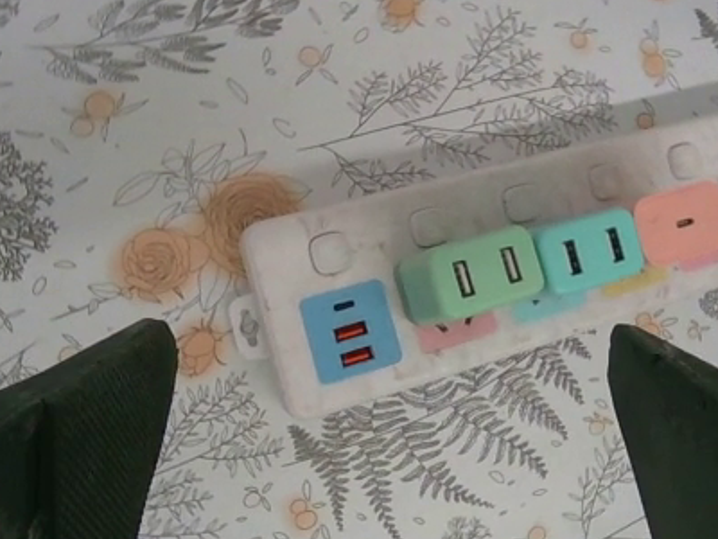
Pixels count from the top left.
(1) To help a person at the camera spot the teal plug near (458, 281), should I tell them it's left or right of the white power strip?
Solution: right
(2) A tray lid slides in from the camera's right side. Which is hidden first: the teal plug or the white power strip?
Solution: the teal plug
